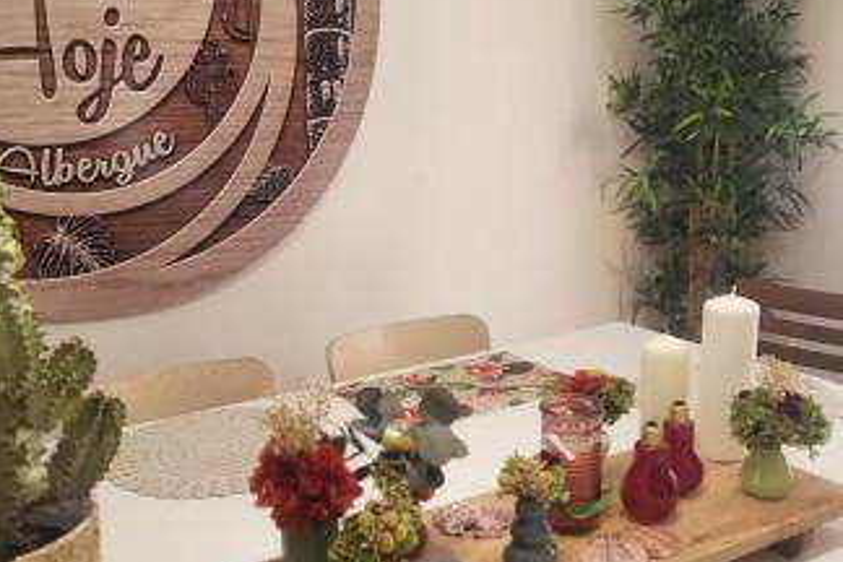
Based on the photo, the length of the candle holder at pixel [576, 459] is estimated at 0.5 ft.
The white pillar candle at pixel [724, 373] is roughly 0.2 ft across.
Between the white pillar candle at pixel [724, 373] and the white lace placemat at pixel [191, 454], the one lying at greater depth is the white lace placemat.
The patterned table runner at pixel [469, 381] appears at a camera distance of 6.2 ft.
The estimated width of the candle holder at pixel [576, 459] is 0.2 ft.
